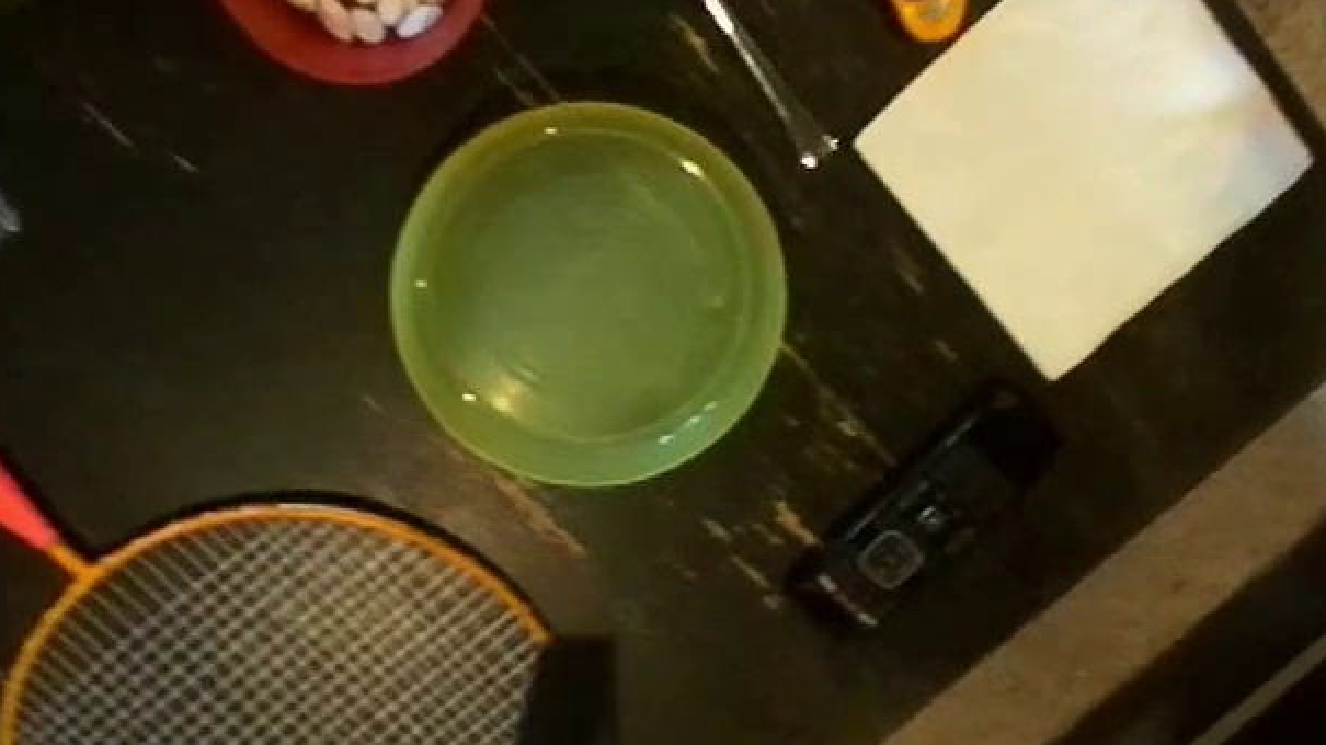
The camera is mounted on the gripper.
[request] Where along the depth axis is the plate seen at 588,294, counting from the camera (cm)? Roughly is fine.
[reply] around 78 cm
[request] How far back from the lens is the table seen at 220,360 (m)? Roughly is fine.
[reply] around 0.77 m
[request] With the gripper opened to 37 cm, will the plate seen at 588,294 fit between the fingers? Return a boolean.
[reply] true
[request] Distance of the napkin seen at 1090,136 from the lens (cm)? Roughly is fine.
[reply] around 77 cm
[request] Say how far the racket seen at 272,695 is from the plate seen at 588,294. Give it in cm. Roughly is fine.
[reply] around 27 cm
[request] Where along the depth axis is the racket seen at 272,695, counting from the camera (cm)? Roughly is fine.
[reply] around 84 cm
